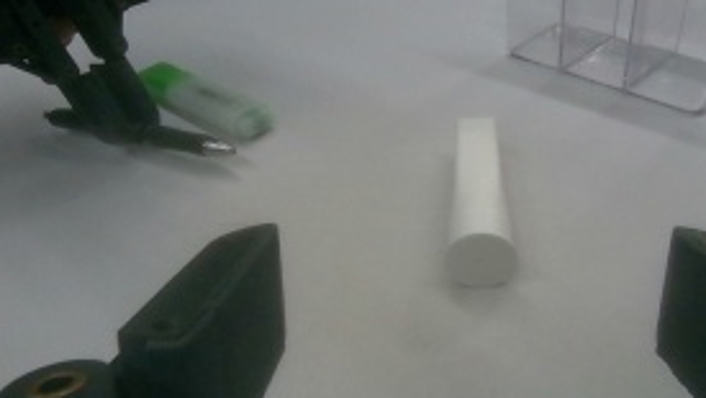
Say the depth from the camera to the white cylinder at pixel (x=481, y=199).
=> Approximately 8.2 inches.
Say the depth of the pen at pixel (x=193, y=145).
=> Approximately 11.9 inches.
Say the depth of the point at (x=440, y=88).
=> Approximately 12.9 inches.
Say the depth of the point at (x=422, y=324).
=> Approximately 7.8 inches.
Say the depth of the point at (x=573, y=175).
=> Approximately 9.7 inches.
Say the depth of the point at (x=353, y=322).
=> Approximately 8.1 inches.
